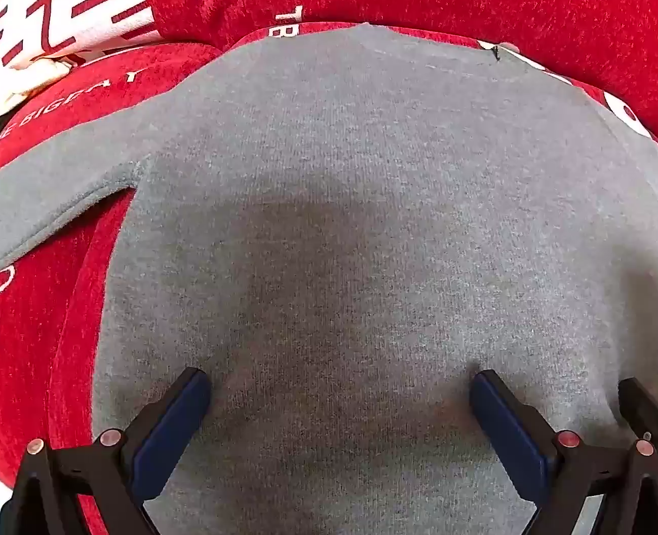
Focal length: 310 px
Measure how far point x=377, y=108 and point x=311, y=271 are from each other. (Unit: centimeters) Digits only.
11.7
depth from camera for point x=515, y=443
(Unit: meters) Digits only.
0.068
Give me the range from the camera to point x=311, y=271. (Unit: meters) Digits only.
0.124
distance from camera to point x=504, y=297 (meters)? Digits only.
0.118
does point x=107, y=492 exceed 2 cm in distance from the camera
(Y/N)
Y.
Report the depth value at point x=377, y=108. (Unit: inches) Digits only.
6.9
